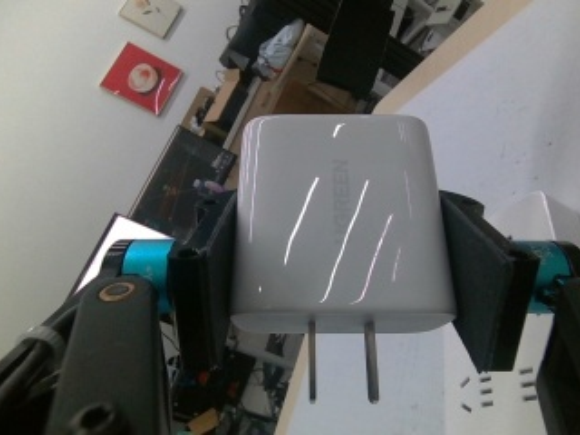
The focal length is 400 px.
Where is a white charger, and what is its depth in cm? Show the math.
Pixel: (341, 269)
Endpoints: (236, 259), (446, 259)
Span in pixels = 446 − 236 = 210 px
Physical span ≈ 4.0 cm
Depth = focal length × physical span / span in pixels = 400 × 4.0 / 210 = 7.6 cm
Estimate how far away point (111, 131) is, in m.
2.967
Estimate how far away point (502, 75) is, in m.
0.374
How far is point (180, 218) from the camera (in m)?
1.832
